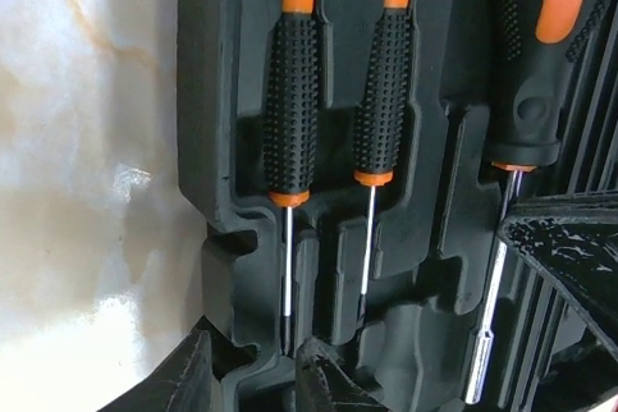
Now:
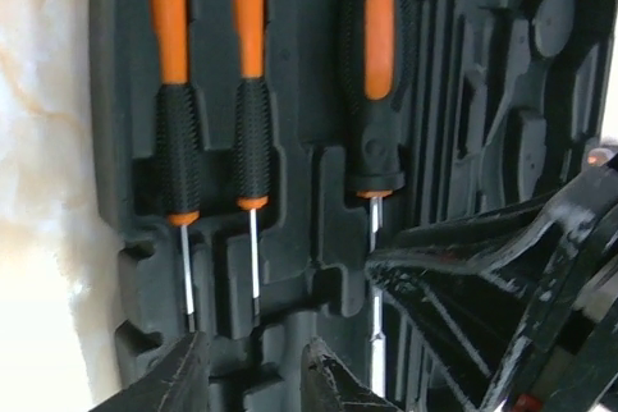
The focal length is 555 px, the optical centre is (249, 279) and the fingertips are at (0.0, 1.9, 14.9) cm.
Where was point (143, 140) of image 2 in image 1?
[252, 91]
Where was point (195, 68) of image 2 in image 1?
out of view
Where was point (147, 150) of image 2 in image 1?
[256, 106]
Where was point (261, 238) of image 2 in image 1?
[378, 222]
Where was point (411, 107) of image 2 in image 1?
[584, 54]
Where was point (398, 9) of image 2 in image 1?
out of view
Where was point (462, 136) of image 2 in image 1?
out of view
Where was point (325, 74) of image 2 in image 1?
[477, 6]
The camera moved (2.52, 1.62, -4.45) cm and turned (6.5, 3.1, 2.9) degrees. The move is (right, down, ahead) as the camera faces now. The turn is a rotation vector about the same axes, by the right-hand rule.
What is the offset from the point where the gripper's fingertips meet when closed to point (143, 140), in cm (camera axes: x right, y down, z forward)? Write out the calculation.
Same point in image 1: (252, 91)
Lens distortion: small
With the camera's turn undone = (252, 91) rotated by (-6.5, -3.1, -2.9) degrees = (215, 159)
Disparity in x = 215 - 143 = 72 px
Pixels from centre = 215 - 249 = -34 px
Depth = (focal length * move right - pixels from centre * move ahead) / disparity = (555 * 2.52 - (-34) * (-4.45)) / 72 = (1398.6 - 151.3) / 72 = 1247.3 / 72 = 17.3 cm
Right of the camera = (x - centre x) * depth / focal length = (143 - 249) * 17.3 / 555 = -3.3 cm
Down from the camera = (y - centre y) * depth / focal length = (140 - 279) * 17.3 / 555 = -4.3 cm
From the fingertips = (right, down, depth) - fingertips = (-3.3, -4.3, 17.3) - (0.0, 1.9, 14.9) = (-3.3, -6.2, 2.4) cm
Between the fingers? no
